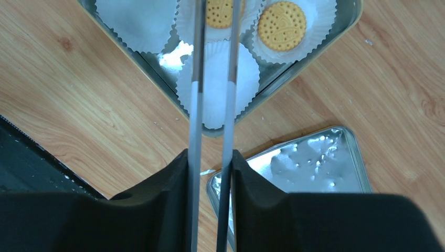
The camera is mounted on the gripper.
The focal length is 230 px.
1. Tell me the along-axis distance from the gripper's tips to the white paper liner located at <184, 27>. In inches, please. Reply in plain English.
Measured along the approach axis, the fingertips are short of the white paper liner located at <184, 27> by 5 in.
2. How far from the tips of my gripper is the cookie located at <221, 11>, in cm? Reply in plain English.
Measured from the fingertips, the cookie located at <221, 11> is 15 cm away.
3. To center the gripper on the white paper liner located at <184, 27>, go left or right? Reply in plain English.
In the photo, the white paper liner located at <184, 27> is found to the left of the gripper.
